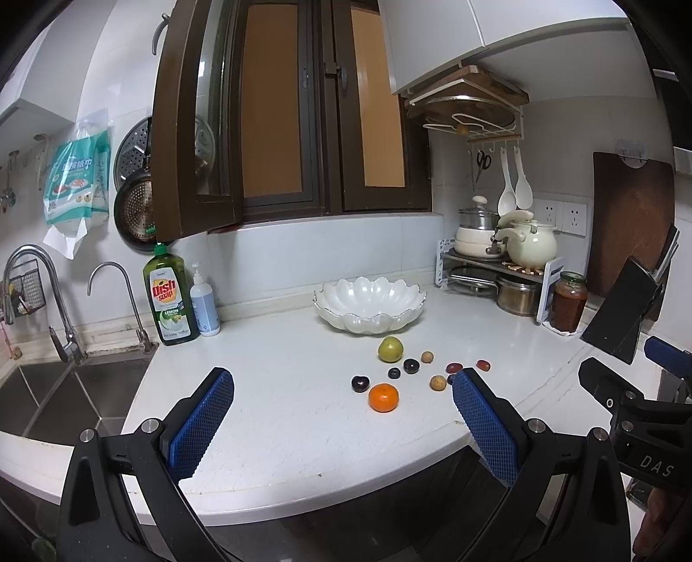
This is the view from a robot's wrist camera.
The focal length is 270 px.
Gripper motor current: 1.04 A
Input: For my depth test, please say which of the empty bowl seen at (370, 304) and the round orange seen at (383, 397) is the farther object.
Output: empty bowl
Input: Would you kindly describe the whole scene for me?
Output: A two-jawed gripper with blue pads reaches over a white kitchen counter where an orange fruit, a green fruit and several smaller dark, brown and red items are scattered near a scalloped bowl. A metal sink with taps and a green bottle of dish soap are on the left, while pots on a rack, a jar, a knife block and a cutting board are on the right. Behind the counter is a window with dark brown frames.
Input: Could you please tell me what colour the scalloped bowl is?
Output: White
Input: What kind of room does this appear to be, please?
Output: A kitchen
Input: does the counter seen at (277, 415) sit closer to the lens than pixel (247, 323) does
Output: Yes
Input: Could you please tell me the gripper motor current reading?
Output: 1.04 A
